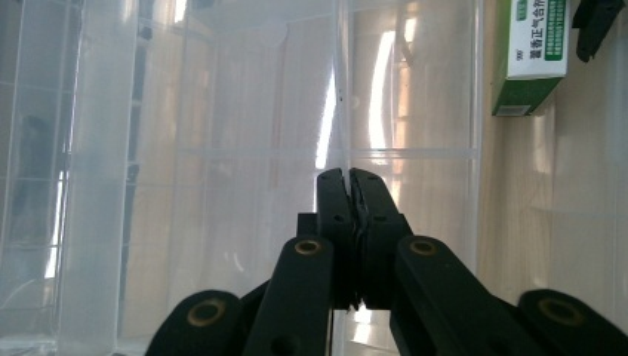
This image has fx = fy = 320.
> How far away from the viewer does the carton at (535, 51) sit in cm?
17.1
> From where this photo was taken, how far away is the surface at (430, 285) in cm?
6.0
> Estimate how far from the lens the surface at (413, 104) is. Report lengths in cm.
28.6
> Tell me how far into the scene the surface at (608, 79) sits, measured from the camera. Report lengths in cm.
23.4
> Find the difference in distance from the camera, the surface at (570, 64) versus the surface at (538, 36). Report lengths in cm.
7.2
